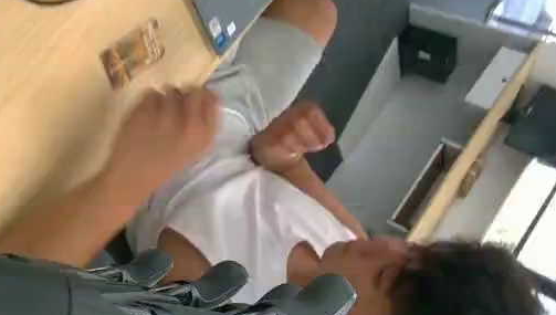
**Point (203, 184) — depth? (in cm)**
73.4

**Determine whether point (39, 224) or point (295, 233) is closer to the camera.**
point (39, 224)

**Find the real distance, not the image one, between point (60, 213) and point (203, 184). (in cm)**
27.3

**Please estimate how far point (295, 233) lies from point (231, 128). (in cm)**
21.7

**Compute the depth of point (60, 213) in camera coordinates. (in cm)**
48.9

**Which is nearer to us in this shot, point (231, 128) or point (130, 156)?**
point (130, 156)

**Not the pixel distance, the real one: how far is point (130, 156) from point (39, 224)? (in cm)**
12.7

